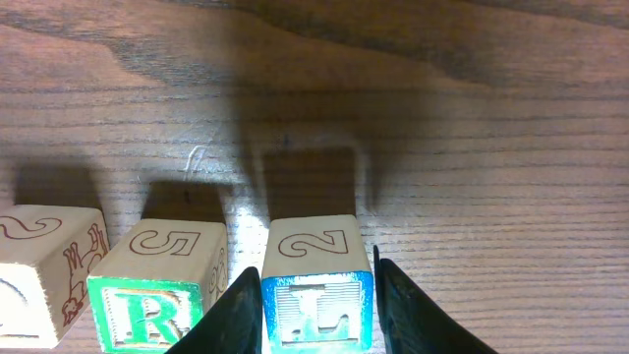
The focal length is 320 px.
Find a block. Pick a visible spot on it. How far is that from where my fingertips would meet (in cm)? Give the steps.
Where the fingertips would meet: at (310, 292), depth: about 9.5 cm
Block: at (317, 276), depth: about 8.3 cm
Forward = object depth - fingertip depth = 8.3 - 9.5 = -1.2 cm
Right of the fingertips: about 0.2 cm
Down from the fingertips: about -0.9 cm
Distance = sqrt(forward^2 + right^2 + down^2) = sqrt((-1.2)^2 + 0.2^2 + (-0.9)^2) = 1.5 cm
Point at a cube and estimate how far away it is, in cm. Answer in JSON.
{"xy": [158, 281], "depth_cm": 8.2}
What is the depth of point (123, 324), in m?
0.087
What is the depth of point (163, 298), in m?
0.084
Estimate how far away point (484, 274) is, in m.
0.121
